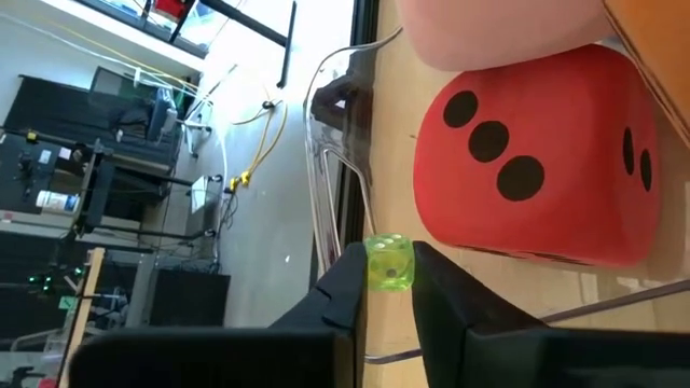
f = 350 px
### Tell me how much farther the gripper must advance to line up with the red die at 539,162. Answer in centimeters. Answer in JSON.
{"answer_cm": 2.4}

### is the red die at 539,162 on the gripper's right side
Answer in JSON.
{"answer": true}

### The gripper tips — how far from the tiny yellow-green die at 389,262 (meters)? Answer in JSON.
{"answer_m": 0.011}

